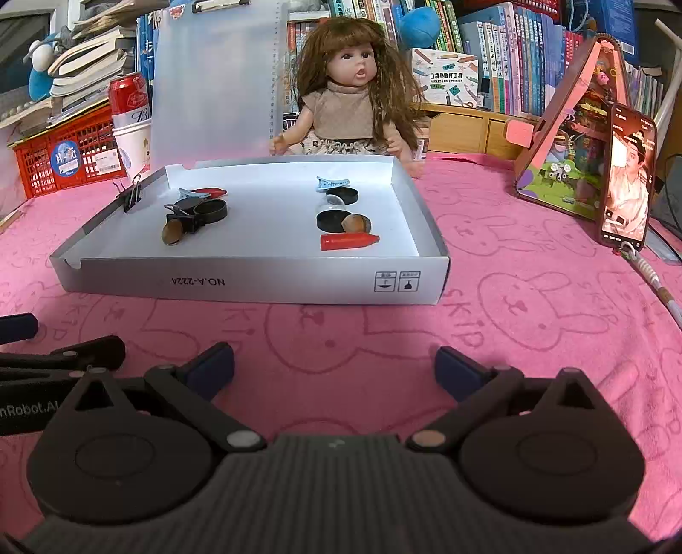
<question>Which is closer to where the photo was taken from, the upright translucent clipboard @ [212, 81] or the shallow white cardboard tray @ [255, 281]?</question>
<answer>Should be the shallow white cardboard tray.</answer>
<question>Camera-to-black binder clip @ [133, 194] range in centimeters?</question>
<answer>Close to 29.3 centimeters.</answer>
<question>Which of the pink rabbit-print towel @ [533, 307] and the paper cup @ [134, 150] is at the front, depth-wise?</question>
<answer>Closer: the pink rabbit-print towel</answer>
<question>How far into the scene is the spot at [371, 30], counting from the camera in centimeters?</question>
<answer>I'd say 32.9 centimeters.</answer>
